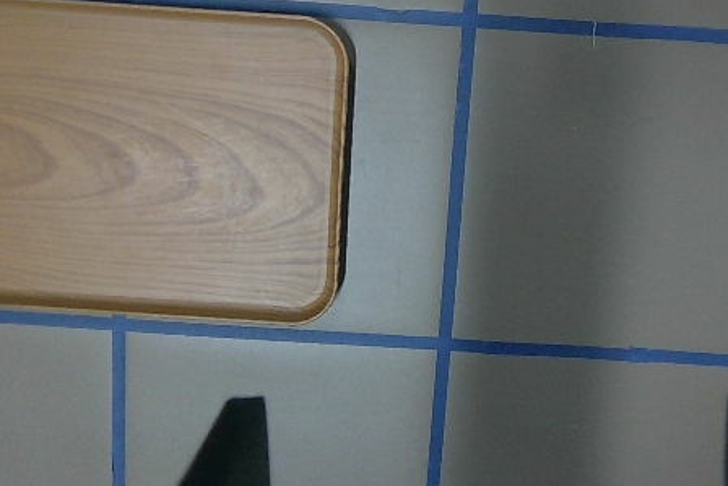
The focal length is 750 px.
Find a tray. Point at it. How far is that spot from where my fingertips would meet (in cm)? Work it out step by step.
Where the fingertips would meet: at (491, 412), depth: about 16.0 cm
Tray: at (121, 156), depth: about 53.4 cm
Ahead = object depth - fingertip depth = 53.4 - 16.0 = 37.4 cm
Right of the fingertips: about -23.6 cm
Down from the fingertips: about -4.5 cm
Distance = sqrt(ahead^2 + right^2 + down^2) = sqrt(37.4^2 + (-23.6)^2 + (-4.5)^2) = 44.5 cm
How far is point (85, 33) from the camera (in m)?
0.52
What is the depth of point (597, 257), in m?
0.55
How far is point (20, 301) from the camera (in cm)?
55.1
